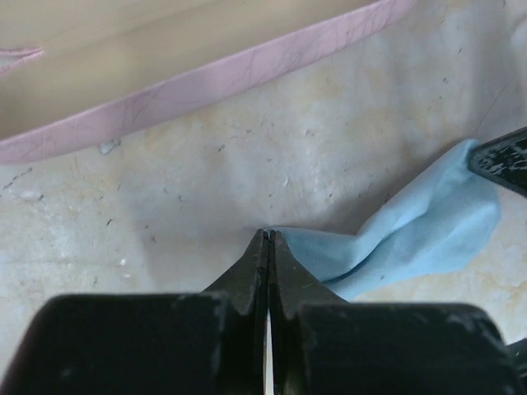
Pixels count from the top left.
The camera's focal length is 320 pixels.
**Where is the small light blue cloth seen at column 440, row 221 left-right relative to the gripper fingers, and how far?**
0.086 metres to the right.

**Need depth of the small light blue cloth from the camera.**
Approx. 0.161 metres.

